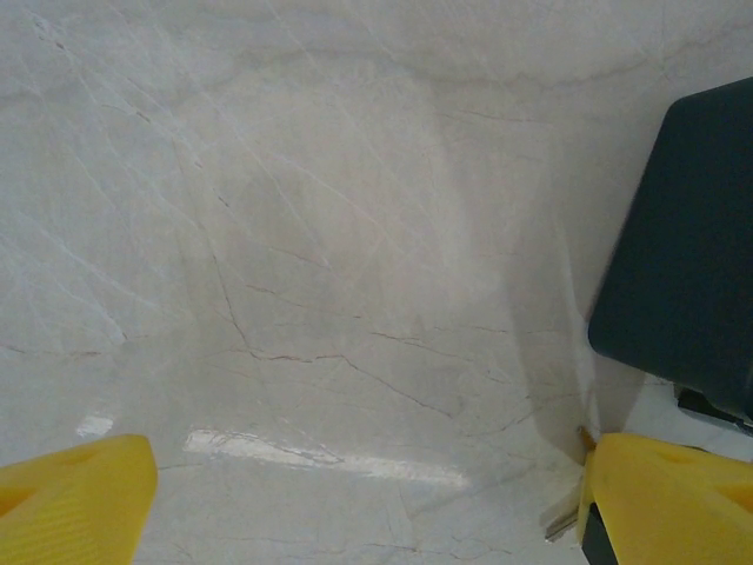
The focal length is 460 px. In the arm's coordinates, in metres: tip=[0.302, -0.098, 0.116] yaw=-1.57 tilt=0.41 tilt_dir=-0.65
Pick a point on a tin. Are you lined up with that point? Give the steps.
Tin: pixel (694, 236)
Going straight down, the gripper lands at: (309, 341)
Gap right in the picture ≈ 0.141 m
Gap up in the picture ≈ 0.041 m
Picture right, in the arm's axes = (cos(yaw), sin(yaw)) = (cos(-1.57), sin(-1.57)) = (0.001, -1.000)
Picture up, in the arm's axes = (-sin(yaw), cos(yaw)) = (1.000, 0.001)
Move = gap right · picture right + gap up · picture up = 0.141 · (0.001, -1.000) + 0.041 · (1.000, 0.001) = (0.041, -0.141) m
Target = tip + move = (0.302, -0.098) + (0.041, -0.141) = (0.343, -0.239) m
Distance to move = √(0.041² + (-0.141)²) = 0.147 m
Lined up (within 0.02 m)? 0.147 ≥ 0.02, so no
